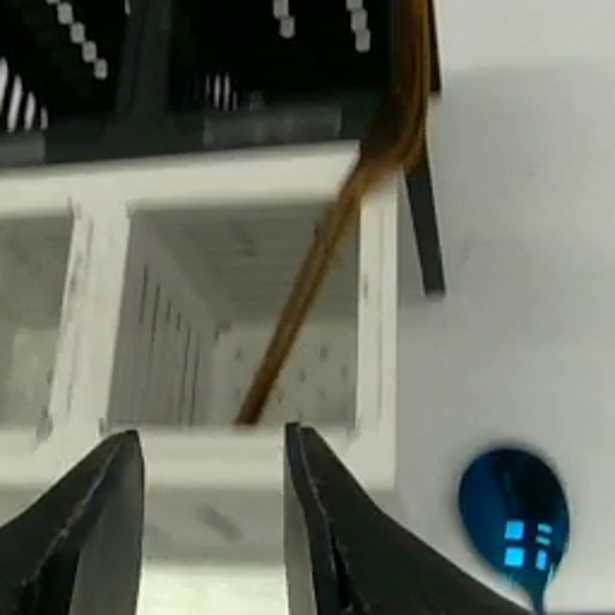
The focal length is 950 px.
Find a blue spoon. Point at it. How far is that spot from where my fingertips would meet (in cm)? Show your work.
Where the fingertips would meet: at (211, 451), depth ≈ 14.9 cm
Blue spoon: at (515, 515), depth ≈ 34.5 cm
Ahead = object depth − fingertip depth = 34.5 − 14.9 = 19.6 cm
Right of the fingertips ≈ 10.4 cm
Down from the fingertips ≈ 4.9 cm
Total distance = √(ahead² + right² + down²) = √(19.6² + 10.4² + 4.9²) = 22.7 cm
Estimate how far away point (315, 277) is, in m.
0.293
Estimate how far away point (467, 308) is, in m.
0.396
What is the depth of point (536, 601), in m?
0.342
